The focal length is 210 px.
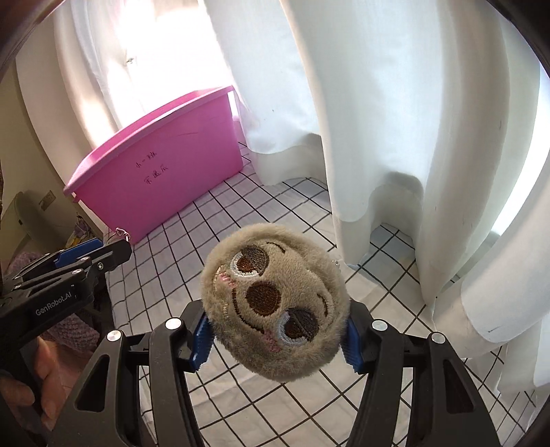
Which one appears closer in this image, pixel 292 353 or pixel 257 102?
pixel 292 353

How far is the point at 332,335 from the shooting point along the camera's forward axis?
0.250 ft

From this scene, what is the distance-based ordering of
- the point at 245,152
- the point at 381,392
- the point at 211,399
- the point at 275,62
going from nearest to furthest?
the point at 381,392, the point at 211,399, the point at 275,62, the point at 245,152

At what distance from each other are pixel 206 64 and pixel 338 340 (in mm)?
567

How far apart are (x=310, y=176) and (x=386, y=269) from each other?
8.49 inches

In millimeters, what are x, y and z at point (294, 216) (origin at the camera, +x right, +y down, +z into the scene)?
(27, -26, 312)

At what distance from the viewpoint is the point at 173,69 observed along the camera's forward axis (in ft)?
1.175

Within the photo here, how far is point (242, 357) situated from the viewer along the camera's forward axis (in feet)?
0.258

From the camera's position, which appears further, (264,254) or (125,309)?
(125,309)

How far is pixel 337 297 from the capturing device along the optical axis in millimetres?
81

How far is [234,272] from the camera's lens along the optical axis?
0.082 m

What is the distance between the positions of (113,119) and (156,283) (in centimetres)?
67.6

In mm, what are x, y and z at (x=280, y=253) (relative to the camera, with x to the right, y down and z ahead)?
(1, 7, 82)

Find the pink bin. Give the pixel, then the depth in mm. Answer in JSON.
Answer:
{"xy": [161, 172], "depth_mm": 302}

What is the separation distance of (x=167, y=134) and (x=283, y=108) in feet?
0.592

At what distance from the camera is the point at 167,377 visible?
1.89 inches

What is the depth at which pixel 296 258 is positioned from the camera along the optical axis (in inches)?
3.18

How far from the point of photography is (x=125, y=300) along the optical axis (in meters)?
0.273
